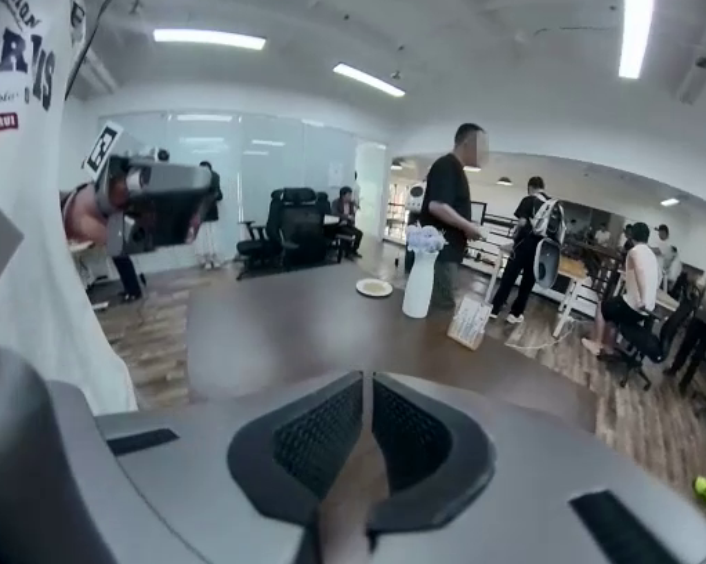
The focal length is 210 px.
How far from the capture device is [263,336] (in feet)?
1.862

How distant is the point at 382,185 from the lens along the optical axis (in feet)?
14.566

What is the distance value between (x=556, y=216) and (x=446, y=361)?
189.3 centimetres

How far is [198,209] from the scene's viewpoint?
0.203 m

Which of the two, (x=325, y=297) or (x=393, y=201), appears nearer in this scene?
(x=325, y=297)

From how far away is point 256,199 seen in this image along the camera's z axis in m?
3.068

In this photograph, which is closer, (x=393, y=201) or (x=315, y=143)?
(x=315, y=143)

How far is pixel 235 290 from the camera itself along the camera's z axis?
2.594ft

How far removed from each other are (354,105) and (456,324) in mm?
4481

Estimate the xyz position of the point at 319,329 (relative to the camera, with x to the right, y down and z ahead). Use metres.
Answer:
(-0.100, 0.143, 0.620)

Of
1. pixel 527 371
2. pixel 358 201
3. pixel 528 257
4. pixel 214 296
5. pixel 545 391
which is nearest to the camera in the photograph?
pixel 545 391

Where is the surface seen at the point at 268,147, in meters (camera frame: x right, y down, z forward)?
(-1.378, -2.129, 2.878)

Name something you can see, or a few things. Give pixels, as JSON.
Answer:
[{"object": "glass partition", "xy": [241, 152]}]

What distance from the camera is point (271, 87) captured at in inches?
97.52

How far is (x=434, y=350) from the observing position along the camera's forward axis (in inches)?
21.93

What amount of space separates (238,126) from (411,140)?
3294 millimetres

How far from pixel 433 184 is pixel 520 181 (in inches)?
165.42

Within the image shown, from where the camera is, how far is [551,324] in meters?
1.881
